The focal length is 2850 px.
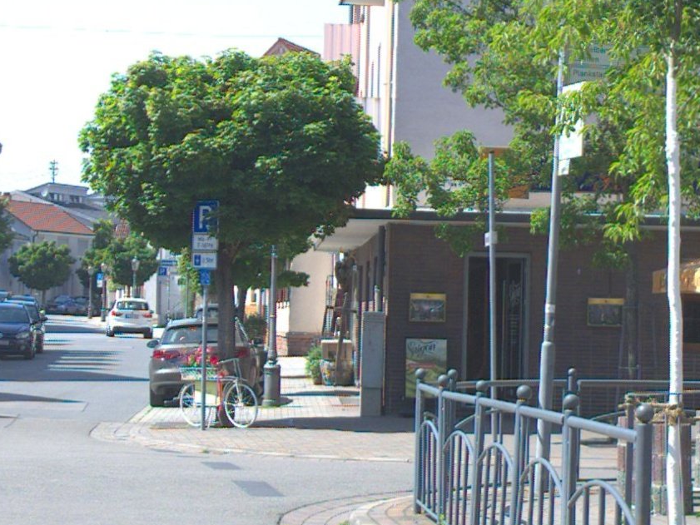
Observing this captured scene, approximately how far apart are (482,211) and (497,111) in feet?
14.3

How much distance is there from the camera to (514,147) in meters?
39.8

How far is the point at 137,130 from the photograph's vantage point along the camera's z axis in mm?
38567

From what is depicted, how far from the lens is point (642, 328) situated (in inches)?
1596

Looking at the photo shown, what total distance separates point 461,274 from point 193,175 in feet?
16.2

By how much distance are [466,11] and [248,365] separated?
633 cm

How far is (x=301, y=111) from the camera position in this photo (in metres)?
37.2

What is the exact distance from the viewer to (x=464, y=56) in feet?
133

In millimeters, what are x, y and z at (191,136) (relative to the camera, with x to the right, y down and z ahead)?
(-2076, -1652, 37367)

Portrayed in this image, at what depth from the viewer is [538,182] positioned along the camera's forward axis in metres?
35.8

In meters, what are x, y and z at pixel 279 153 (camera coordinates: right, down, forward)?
(-0.92, -1.41, 37.33)

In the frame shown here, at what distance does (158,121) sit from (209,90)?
814mm

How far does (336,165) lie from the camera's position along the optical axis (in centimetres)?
3717

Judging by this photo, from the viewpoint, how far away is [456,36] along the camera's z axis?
34.6 meters

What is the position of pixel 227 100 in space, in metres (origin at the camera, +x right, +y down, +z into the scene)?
(-1.60, -2.12, 37.53)

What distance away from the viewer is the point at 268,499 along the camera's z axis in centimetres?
2282
